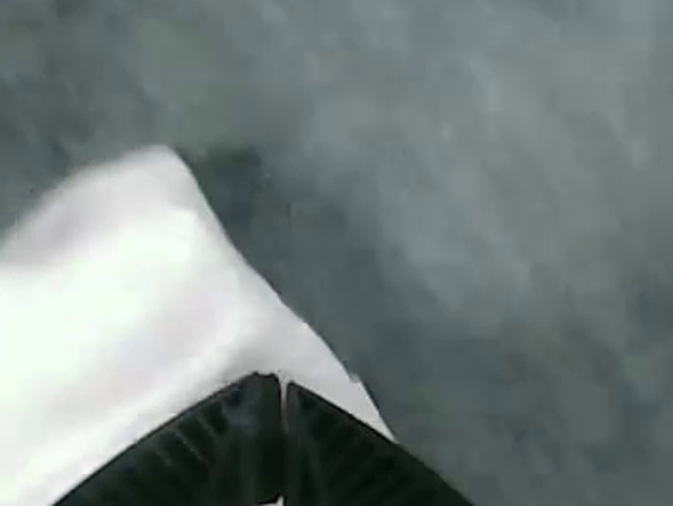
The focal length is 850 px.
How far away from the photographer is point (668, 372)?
15.9 centimetres

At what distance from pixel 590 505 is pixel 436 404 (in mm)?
38

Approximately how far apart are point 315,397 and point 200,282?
0.028 m

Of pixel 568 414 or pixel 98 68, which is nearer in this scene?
pixel 98 68

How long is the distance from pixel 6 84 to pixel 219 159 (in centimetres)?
3.5

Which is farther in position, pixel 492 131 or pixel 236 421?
pixel 492 131

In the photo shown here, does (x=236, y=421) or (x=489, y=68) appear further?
(x=489, y=68)

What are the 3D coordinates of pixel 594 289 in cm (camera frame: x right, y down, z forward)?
(4.7, 0.7, 15.4)

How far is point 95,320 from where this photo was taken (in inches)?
5.57

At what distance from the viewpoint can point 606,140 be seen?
0.147 meters

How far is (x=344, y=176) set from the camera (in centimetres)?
14.4

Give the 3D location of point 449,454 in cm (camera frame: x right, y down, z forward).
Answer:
(2.1, 3.8, 15.9)

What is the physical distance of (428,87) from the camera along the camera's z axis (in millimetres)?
142

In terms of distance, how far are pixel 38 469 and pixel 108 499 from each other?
0.045 m

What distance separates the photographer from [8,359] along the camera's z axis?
0.141m

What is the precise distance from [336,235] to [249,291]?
1.9cm

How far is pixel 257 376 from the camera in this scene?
0.133 m

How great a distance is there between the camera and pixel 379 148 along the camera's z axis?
0.472ft

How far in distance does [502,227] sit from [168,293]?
59 mm

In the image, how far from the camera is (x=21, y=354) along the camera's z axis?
14.2 cm

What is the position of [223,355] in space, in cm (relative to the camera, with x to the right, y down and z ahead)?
(-1.8, 1.7, 13.6)
